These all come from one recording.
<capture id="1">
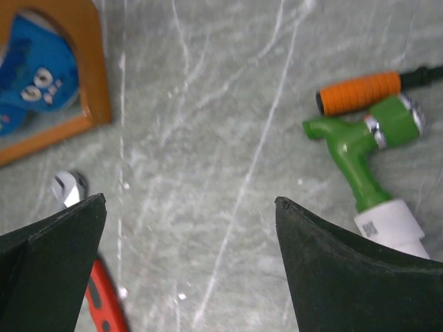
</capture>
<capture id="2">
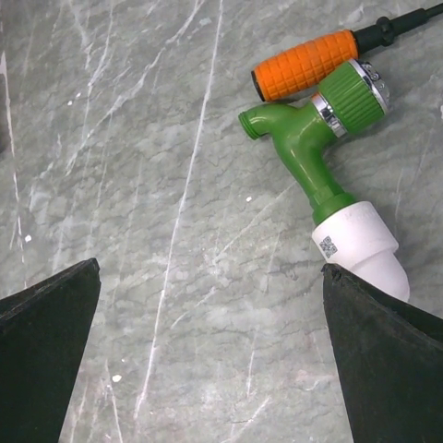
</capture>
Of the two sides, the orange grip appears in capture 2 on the right.
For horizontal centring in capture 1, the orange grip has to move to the left.
